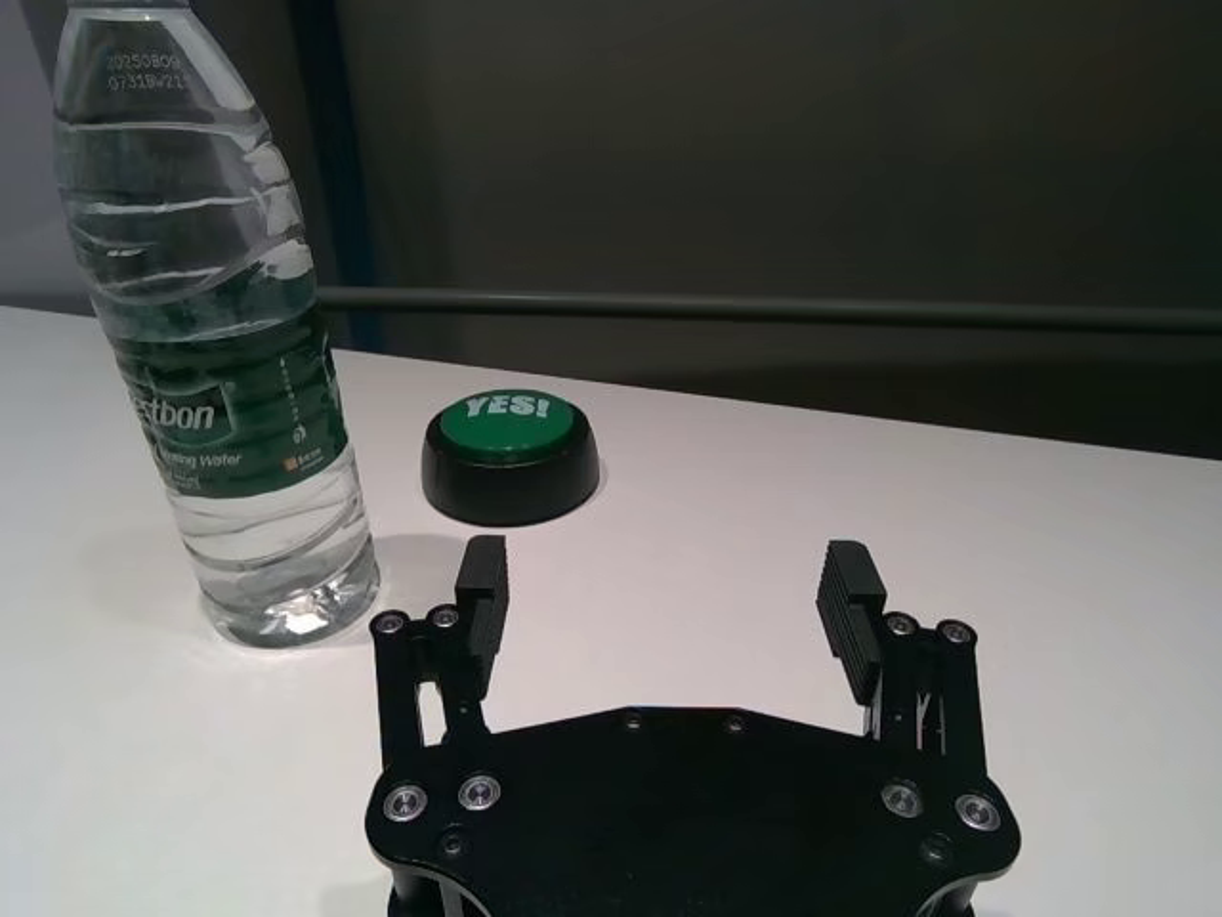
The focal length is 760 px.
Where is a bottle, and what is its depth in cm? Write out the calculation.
Position in the image: (222, 344)
Endpoints: (111, 347), (315, 281)
Size in pixels = √((315 - 111)² + (347 - 281)²) = 214 px
Actual size ≈ 6.2 cm
Distance from the camera = focal length · actual size / size in pixels = 760 · 6.2 / 214 = 22.0 cm
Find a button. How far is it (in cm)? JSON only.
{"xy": [510, 455], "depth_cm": 35.5}
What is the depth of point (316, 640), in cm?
29.3
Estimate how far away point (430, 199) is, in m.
0.926
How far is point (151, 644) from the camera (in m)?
0.294
